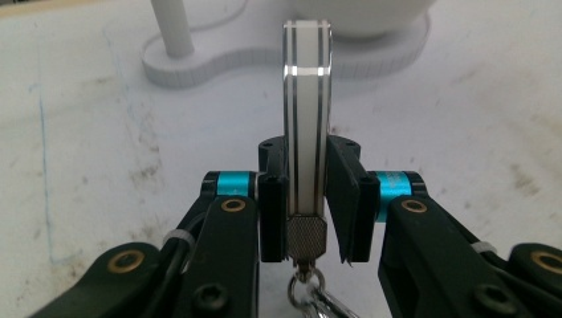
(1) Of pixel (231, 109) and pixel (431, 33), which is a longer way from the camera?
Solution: Pixel (431, 33).
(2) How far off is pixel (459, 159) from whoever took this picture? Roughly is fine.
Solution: 18 cm.
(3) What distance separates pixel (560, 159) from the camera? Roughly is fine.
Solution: 18 cm.
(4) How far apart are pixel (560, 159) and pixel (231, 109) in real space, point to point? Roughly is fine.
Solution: 22 cm.
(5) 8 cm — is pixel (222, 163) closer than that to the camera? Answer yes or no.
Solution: No.
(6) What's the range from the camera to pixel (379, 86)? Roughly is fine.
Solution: 22 cm.
